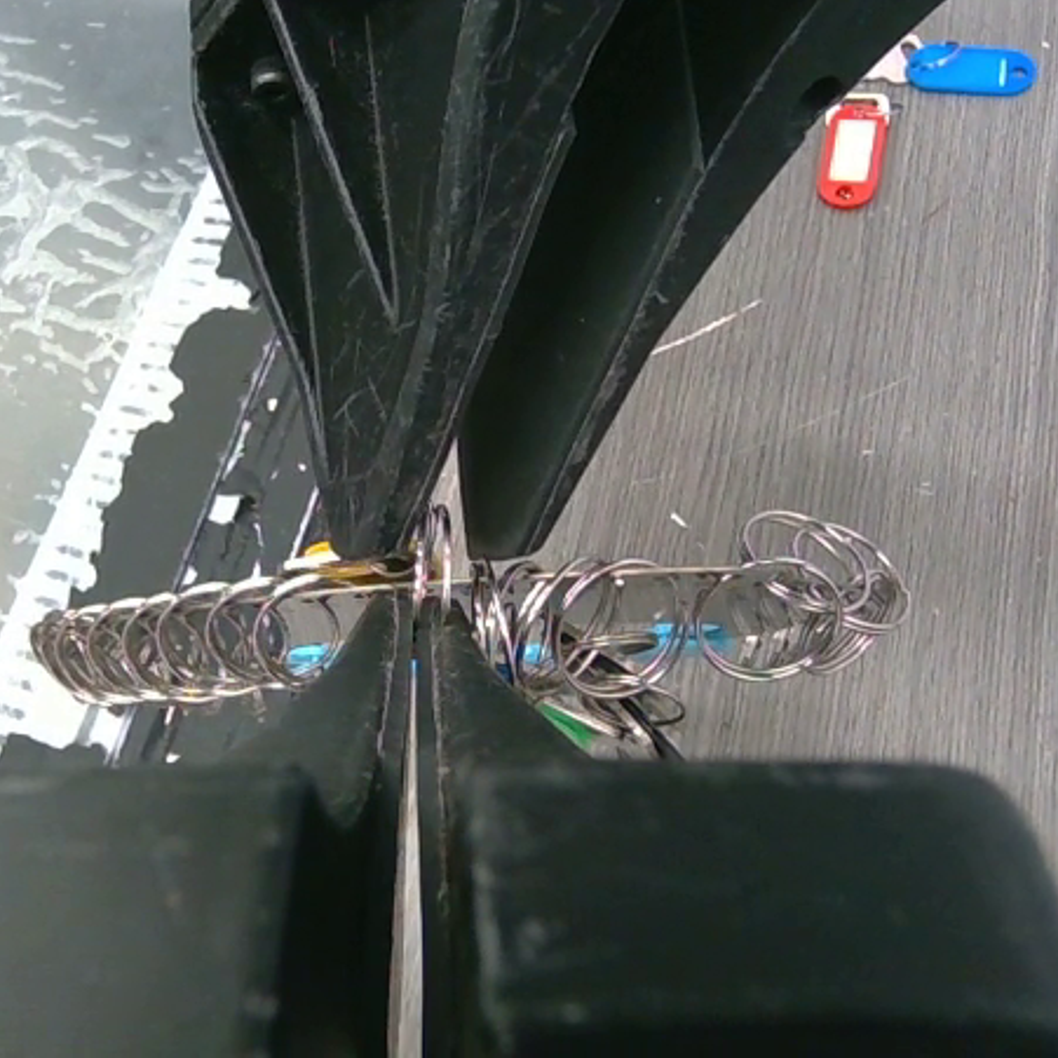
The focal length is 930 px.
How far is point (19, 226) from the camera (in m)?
0.446
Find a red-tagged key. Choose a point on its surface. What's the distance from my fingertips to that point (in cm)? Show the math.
Where the fingertips would meet: at (414, 616), depth ≈ 14.9 cm
Red-tagged key: at (848, 156), depth ≈ 37.3 cm
Forward = object depth - fingertip depth = 37.3 - 14.9 = 22.4 cm
Right of the fingertips ≈ 17.3 cm
Down from the fingertips ≈ -16.0 cm
Straight-line distance = sqrt(forward^2 + right^2 + down^2) = sqrt(22.4^2 + 17.3^2 + (-16.0)^2) = 32.5 cm
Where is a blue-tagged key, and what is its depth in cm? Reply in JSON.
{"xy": [972, 69], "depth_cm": 37.9}
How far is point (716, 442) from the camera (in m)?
0.344
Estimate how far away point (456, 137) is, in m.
0.107
